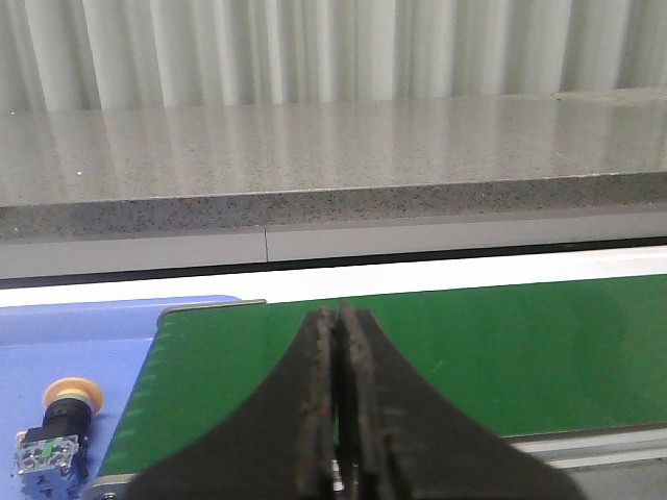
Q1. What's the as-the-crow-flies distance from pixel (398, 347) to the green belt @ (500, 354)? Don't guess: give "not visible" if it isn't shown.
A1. About 0.063m

